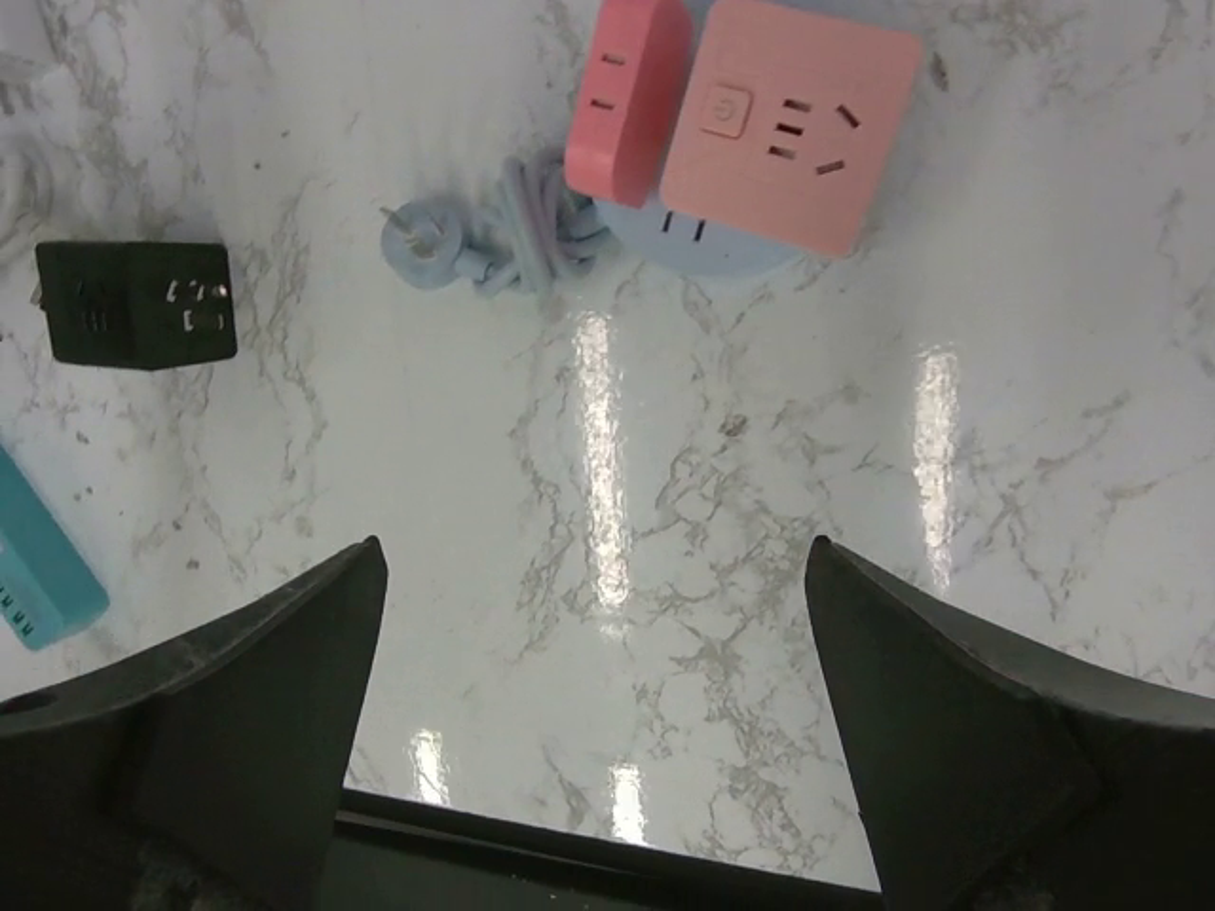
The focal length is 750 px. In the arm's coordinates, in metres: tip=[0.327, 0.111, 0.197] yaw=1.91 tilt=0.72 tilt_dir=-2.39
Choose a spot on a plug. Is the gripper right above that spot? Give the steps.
Plug: pixel (800, 95)
Spot straight below the gripper: (739, 419)
Gap right in the image ≈ 0.027 m
Gap up in the image ≈ 0.106 m
Image right, in the arm's axes = (cos(yaw), sin(yaw)) = (cos(1.91), sin(1.91)) = (-0.333, 0.943)
Image up, in the arm's axes = (-sin(yaw), cos(yaw)) = (-0.943, -0.333)
Move = gap right × image right + gap up × image up = 0.027 × (-0.333, 0.943) + 0.106 × (-0.943, -0.333) = (-0.109, -0.010) m
New position = tip + move = (0.327, 0.111) + (-0.109, -0.010) = (0.218, 0.101) m
Distance to move = √((-0.109)² + (-0.010)²) = 0.109 m
Lined up (within 0.02 m)? 0.109 ≥ 0.02, so no
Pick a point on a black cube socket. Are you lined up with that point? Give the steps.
Black cube socket: pixel (128, 304)
Spot straight below the gripper: (739, 419)
Gap right in the image ≈ -0.272 m
Gap up in the image ≈ 0.050 m
Image right, in the arm's axes = (cos(yaw), sin(yaw)) = (cos(1.91), sin(1.91)) = (-0.333, 0.943)
Image up, in the arm's axes = (-sin(yaw), cos(yaw)) = (-0.943, -0.333)
Move = gap right × image right + gap up × image up = -0.272 × (-0.333, 0.943) + 0.050 × (-0.943, -0.333) = (0.043, -0.273) m
New position = tip + move = (0.327, 0.111) + (0.043, -0.273) = (0.370, -0.162) m
Distance to move = √(0.043² + (-0.273)²) = 0.276 m
Lined up (within 0.02 m)? 0.276 ≥ 0.02, so no
